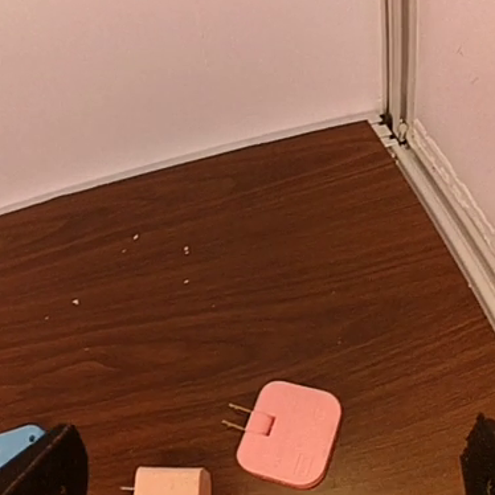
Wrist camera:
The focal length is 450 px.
The pink square adapter seen at x=289, y=436 has a depth from the camera of 10.1 inches.
Taken left-right from the claw, the pink square adapter seen at x=289, y=436 is located 0.4 inches to the right.
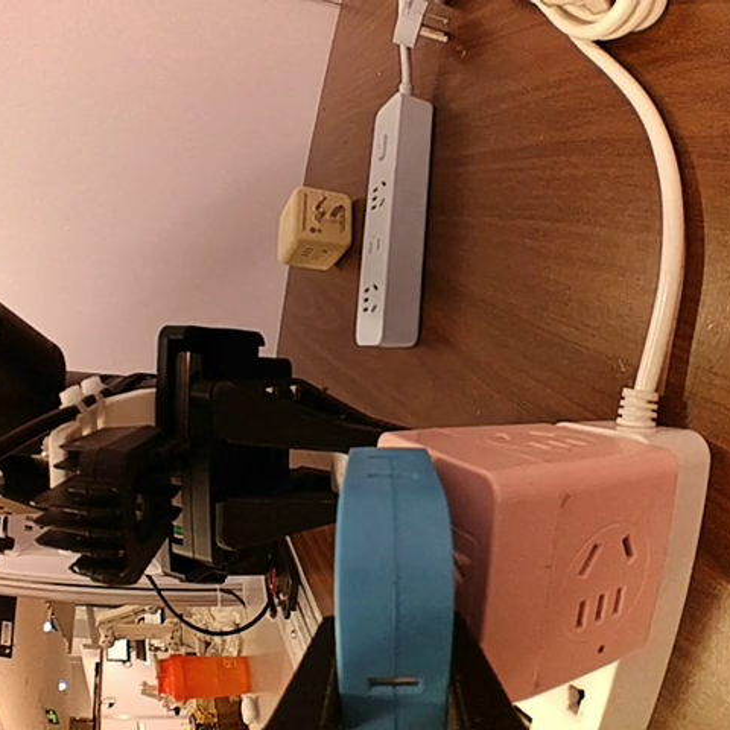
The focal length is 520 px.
The pink cube has a depth from the camera of 4.1 inches.
Taken left-right from the claw, the pink cube is located 1.5 inches to the right.
